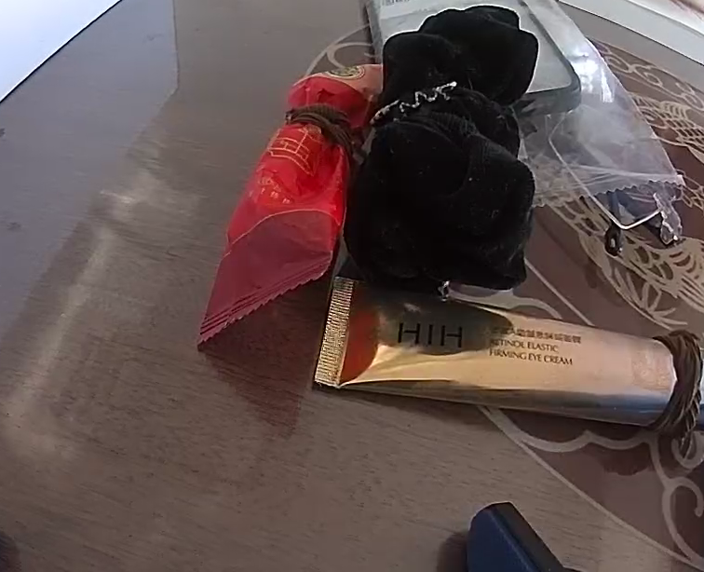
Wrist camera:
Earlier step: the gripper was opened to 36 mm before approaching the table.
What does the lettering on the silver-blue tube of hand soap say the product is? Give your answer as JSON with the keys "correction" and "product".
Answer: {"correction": "the tube is gold and is not hand soap", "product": "retinol elastic firming eye cream"}
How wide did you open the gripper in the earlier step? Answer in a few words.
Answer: It was opened to 36 mm.
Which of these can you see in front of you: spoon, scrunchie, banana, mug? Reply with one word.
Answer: Scrunchie
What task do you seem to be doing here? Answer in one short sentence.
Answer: I seem to be picking up or sorting small items on a table.
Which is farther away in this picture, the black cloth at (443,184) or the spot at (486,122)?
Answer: The spot at (486,122).
